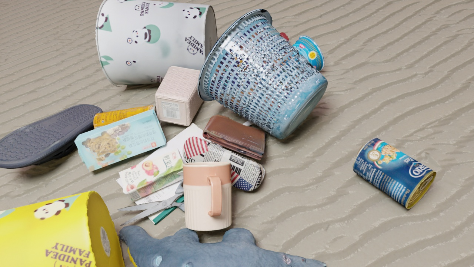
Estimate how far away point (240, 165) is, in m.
0.601
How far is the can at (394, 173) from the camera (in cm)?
58.4
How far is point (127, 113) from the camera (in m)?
0.765
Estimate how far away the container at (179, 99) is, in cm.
78.4
